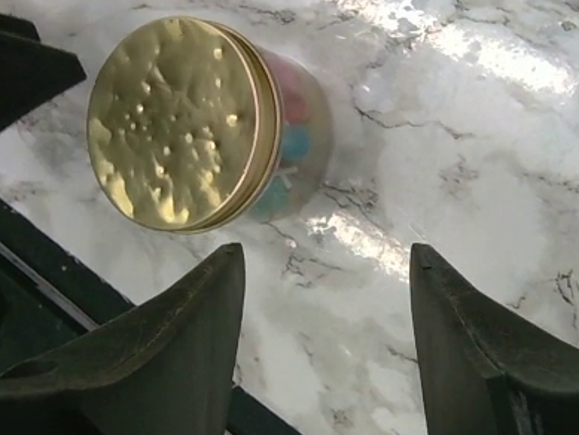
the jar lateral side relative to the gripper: Left.
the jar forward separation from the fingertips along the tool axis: 2.9 in.
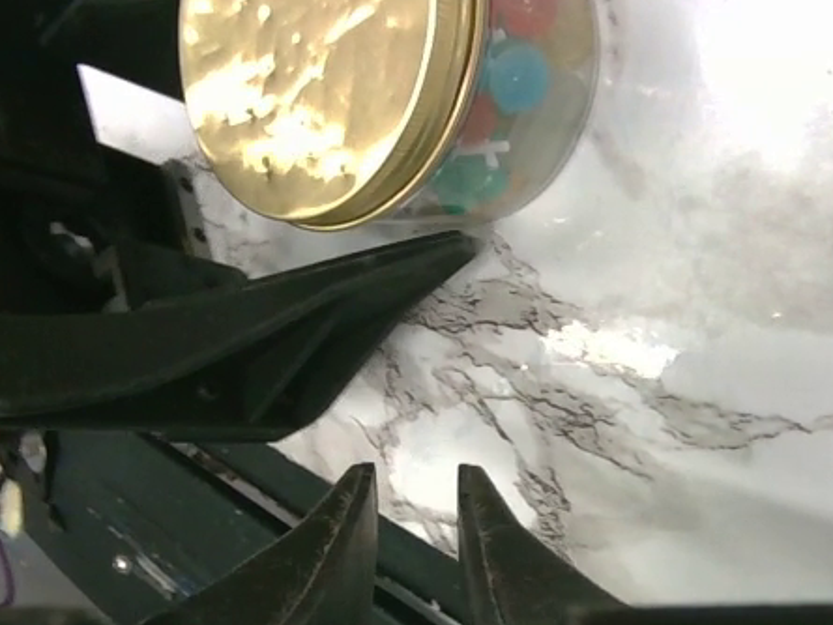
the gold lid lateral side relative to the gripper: Left.
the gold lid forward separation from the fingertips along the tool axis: 2.6 in.
